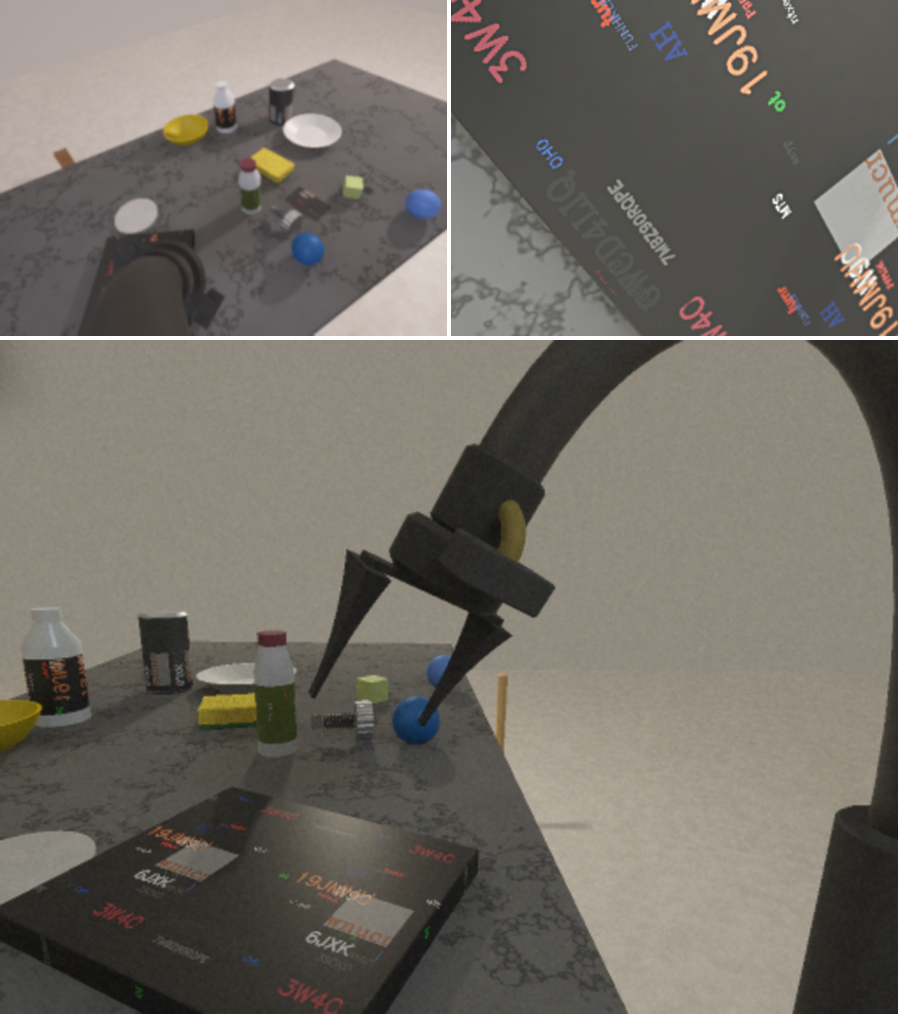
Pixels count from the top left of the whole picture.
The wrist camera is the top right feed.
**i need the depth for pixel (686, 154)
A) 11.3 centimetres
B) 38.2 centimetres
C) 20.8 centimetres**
C) 20.8 centimetres

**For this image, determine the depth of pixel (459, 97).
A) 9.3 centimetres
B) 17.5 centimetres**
B) 17.5 centimetres

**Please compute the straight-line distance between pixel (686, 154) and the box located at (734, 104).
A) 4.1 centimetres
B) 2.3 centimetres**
B) 2.3 centimetres

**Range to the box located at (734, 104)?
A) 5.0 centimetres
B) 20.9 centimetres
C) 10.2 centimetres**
B) 20.9 centimetres

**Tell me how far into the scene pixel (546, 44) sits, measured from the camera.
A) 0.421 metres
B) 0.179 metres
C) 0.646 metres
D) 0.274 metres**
B) 0.179 metres

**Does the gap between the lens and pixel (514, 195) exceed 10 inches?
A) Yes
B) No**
B) No

